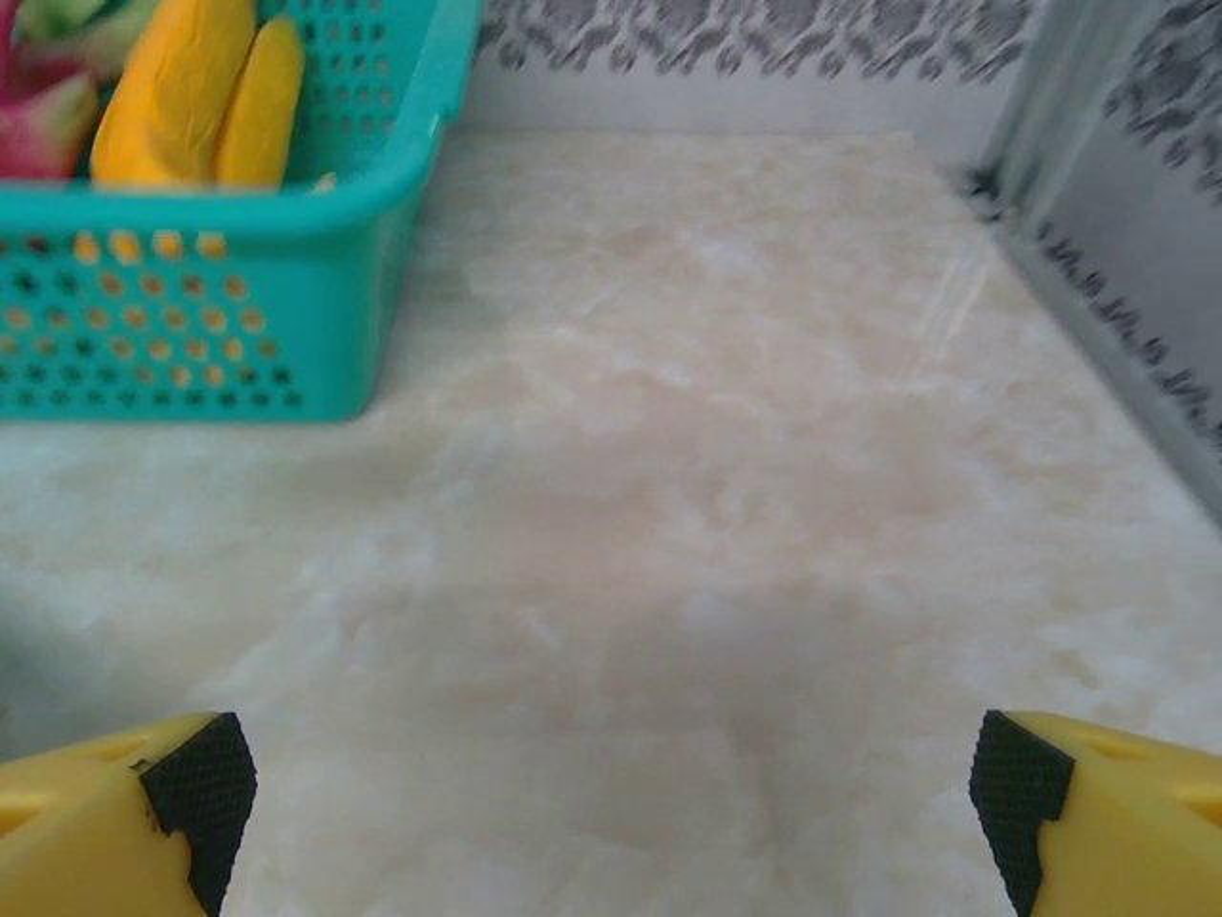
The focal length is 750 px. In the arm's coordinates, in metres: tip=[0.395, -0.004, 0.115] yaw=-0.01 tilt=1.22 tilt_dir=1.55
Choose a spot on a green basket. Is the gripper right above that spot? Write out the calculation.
Green basket: pixel (218, 306)
Spot straight below the gripper: below the picture
Gap right in the picture ≈ -0.107 m
Gap up in the picture ≈ 0.136 m
Picture right, in the arm's axes = (cos(yaw), sin(yaw)) = (cos(-0.01), sin(-0.01)) = (1.000, -0.010)
Picture up, in the arm's axes = (-sin(yaw), cos(yaw)) = (0.010, 1.000)
Move = gap right × picture right + gap up × picture up = -0.107 × (1.000, -0.010) + 0.136 × (0.010, 1.000) = (-0.106, 0.137) m
Goal = tip + move = (0.395, -0.004) + (-0.106, 0.137) = (0.289, 0.133) m
Length of the move = √((-0.106)² + 0.137²) = 0.173 m
Lined up (within 0.02 m)? 0.173 ≥ 0.02, so no
